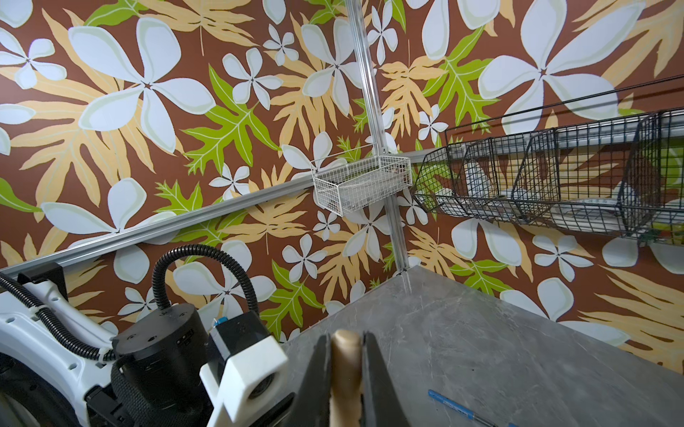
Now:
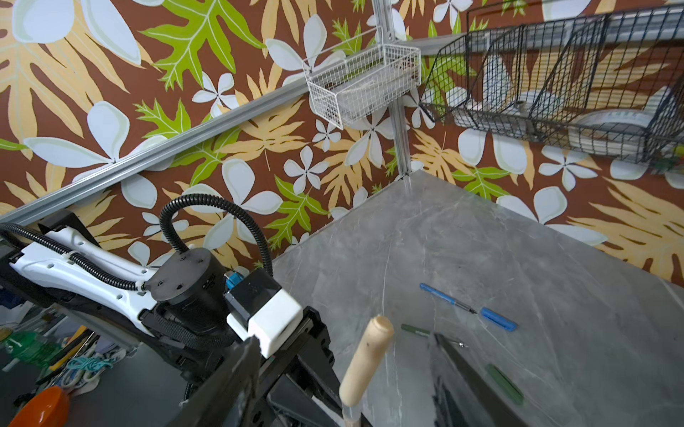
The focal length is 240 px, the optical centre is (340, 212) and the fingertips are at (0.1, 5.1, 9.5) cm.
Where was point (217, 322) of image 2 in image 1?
[179, 397]
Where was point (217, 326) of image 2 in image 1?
[176, 404]
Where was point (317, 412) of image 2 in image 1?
out of view
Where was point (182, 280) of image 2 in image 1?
[156, 333]
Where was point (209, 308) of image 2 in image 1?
[176, 372]
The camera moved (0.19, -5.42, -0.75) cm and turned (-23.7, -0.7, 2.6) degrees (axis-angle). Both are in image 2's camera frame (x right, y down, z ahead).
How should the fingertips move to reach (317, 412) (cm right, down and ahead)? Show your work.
Match in image 1: out of view, so can't triangulate
Depth by eye ~ 18.2 cm
Right of the camera ~ -1.7 cm
Down from the camera ~ 14.2 cm
Offset = (right, down, depth) - fingertips = (-1.7, 14.2, 18.2) - (0.1, 5.1, 9.5) = (-1.8, 9.1, 8.7) cm
Between the fingers? no
